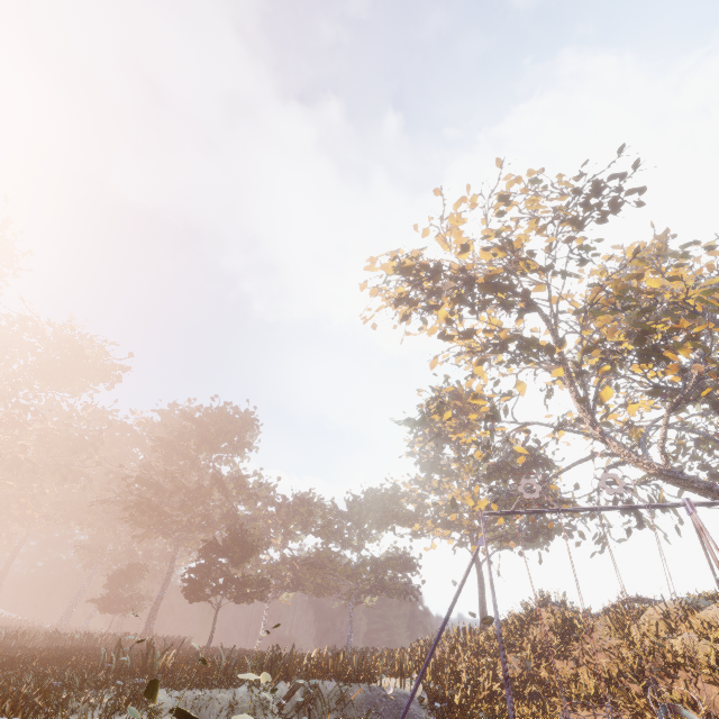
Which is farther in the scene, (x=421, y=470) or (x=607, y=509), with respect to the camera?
(x=421, y=470)

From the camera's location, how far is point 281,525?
51719 mm

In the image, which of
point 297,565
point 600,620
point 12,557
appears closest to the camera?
point 600,620

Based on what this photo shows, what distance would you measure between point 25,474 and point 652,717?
67.0 m

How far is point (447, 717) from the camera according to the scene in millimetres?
12945

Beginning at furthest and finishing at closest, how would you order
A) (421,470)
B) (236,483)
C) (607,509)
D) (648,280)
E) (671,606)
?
1. (236,483)
2. (421,470)
3. (648,280)
4. (671,606)
5. (607,509)

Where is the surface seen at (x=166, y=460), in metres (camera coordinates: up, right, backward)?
(-12.59, -24.12, -45.00)

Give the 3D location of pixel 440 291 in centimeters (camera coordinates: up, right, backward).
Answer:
(455, 546, -2408)

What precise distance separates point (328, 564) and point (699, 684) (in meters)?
36.5

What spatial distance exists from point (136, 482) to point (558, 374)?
41.2m

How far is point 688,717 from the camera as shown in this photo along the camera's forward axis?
9930 mm

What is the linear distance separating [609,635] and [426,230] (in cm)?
2335

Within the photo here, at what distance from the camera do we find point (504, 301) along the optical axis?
21562 mm

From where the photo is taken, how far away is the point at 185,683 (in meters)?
10.6

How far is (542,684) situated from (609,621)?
15.6ft

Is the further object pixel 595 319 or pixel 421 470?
pixel 421 470

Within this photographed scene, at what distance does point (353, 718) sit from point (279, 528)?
42.1 metres

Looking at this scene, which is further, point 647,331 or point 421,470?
point 421,470

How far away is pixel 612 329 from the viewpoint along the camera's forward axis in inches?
958

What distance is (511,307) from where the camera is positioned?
77.1 feet

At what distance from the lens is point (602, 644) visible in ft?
59.1

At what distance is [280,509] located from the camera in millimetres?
47500

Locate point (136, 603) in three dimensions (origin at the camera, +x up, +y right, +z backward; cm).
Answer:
(-2927, -2671, -4306)
